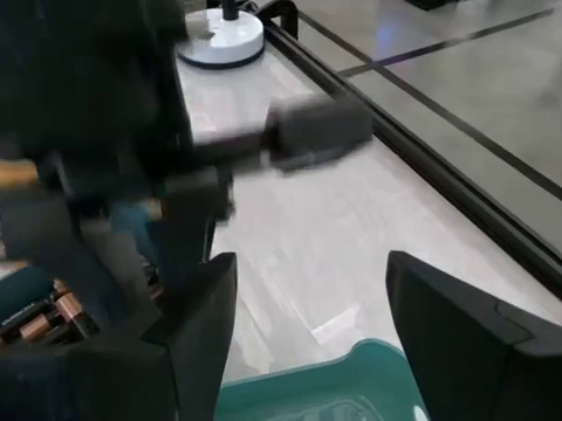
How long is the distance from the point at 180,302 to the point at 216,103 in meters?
0.416

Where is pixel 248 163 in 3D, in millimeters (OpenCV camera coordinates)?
(-12, -18, 144)

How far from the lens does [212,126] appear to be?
0.427 meters

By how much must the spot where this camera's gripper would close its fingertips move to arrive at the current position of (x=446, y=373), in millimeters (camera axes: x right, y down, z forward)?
(24, 14, -32)

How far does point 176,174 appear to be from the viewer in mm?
136

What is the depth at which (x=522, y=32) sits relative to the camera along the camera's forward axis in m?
2.495

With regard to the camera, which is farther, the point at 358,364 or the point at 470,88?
the point at 470,88

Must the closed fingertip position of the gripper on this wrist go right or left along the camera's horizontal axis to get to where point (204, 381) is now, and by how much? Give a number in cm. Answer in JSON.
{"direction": "left", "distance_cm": 2.5}

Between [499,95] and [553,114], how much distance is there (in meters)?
0.267

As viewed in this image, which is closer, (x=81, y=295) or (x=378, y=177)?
(x=81, y=295)

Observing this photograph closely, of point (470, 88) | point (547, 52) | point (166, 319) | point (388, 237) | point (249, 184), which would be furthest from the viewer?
point (547, 52)

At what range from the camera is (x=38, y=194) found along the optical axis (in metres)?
0.121

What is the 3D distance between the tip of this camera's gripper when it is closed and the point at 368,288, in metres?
0.201

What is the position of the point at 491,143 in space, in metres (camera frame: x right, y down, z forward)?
(0.963, -0.309, 1.757)

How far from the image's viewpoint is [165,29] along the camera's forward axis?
3.43 inches

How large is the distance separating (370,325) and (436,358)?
0.205m

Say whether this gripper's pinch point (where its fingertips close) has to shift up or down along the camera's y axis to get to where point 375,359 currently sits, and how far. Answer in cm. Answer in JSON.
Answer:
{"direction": "down", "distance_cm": 6.7}

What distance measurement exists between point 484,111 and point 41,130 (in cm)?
217.7

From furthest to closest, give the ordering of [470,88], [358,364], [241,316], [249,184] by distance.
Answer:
[470,88]
[249,184]
[241,316]
[358,364]

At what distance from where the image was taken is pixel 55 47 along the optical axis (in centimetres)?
7.8

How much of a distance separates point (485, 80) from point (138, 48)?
2.442 m

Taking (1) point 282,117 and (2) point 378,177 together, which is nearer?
(1) point 282,117

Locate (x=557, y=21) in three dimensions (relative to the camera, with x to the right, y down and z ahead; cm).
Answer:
(188.5, -128.7, 260.5)

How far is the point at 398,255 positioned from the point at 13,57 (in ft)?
0.328

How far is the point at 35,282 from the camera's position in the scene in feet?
0.858

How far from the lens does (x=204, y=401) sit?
75 mm

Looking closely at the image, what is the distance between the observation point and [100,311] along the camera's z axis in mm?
139
